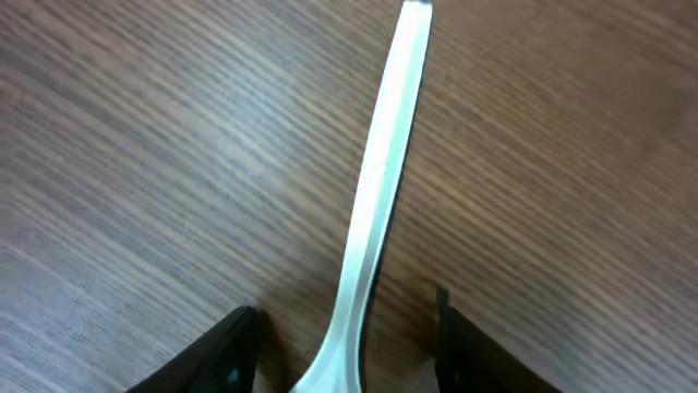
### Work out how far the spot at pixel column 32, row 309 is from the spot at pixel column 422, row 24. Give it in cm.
About 14.0 cm.

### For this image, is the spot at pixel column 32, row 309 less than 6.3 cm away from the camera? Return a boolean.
False

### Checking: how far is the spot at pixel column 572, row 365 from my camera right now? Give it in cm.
About 9.9 cm.

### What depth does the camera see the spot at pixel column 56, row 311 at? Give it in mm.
About 100 mm.

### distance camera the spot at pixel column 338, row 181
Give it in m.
About 0.103 m.

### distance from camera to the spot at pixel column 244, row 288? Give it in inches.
About 4.0 in.

